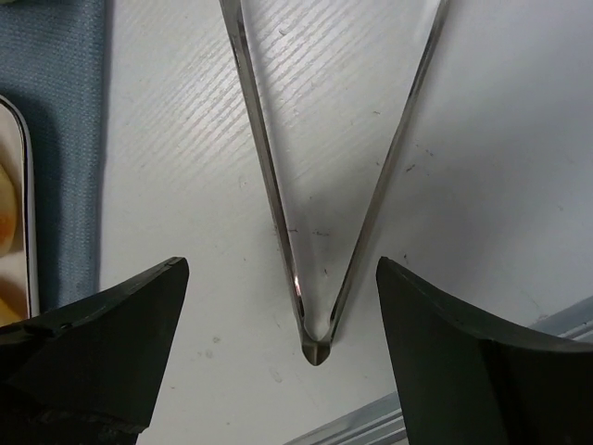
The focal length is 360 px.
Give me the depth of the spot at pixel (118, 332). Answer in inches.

3.7

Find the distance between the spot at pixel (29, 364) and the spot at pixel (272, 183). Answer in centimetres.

16.9

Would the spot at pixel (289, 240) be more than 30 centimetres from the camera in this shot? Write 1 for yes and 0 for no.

0

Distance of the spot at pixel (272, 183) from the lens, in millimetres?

221

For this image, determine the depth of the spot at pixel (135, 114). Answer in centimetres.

22.0

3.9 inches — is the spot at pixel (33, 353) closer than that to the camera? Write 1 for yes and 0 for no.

1

